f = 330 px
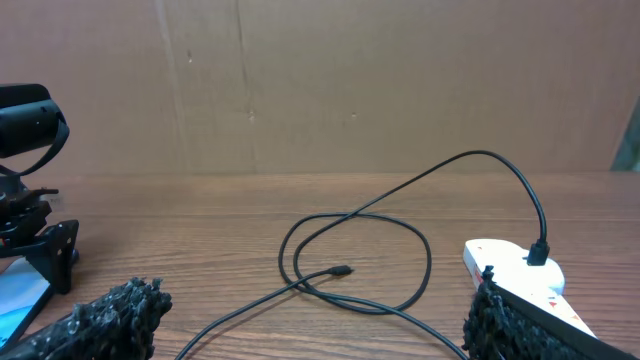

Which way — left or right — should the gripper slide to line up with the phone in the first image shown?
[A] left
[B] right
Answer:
A
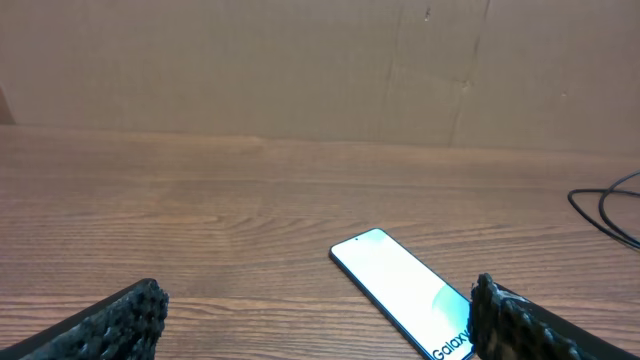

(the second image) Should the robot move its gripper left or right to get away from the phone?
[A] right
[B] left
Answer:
B
